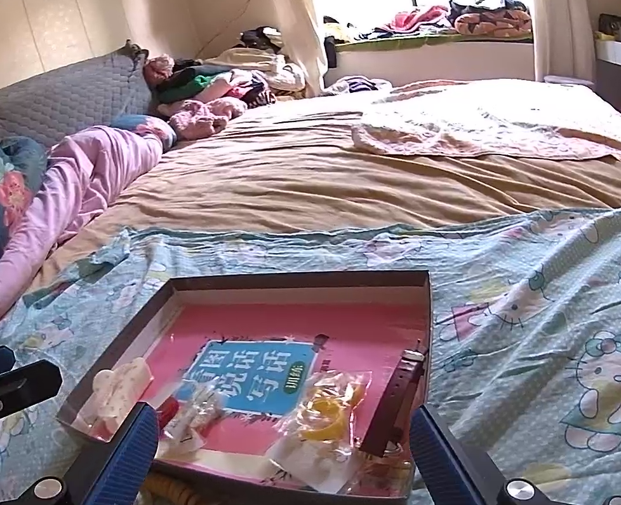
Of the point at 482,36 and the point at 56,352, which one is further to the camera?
the point at 482,36

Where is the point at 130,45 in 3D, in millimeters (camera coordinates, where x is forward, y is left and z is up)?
(1942, 1041, 1296)

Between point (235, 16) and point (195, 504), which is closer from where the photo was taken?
point (195, 504)

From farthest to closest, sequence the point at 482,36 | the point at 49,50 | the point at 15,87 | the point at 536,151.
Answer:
the point at 482,36, the point at 49,50, the point at 15,87, the point at 536,151

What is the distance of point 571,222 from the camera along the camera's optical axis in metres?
0.426

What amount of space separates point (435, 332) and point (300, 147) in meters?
0.767

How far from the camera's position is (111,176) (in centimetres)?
103.2

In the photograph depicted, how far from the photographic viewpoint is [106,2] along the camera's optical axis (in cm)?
187.1

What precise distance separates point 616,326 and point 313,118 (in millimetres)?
1182

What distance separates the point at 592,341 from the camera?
0.261 meters

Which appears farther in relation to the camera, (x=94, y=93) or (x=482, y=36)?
(x=482, y=36)

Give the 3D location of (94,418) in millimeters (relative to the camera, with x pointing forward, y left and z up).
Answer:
(309, 208, -155)

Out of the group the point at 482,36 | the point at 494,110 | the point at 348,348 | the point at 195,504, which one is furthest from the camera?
the point at 482,36

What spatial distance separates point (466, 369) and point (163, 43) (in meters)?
2.876

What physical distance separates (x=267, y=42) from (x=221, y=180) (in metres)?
2.062

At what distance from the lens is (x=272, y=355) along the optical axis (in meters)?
0.344

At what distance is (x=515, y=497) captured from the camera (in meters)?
0.065

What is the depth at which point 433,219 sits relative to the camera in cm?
52.3

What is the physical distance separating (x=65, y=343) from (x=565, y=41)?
2.966 metres

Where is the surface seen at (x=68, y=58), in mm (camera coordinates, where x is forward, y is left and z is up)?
(1684, 1302, 1148)

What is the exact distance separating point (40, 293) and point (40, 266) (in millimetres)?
229

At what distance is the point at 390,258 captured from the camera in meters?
0.448

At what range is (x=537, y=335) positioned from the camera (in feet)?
0.920
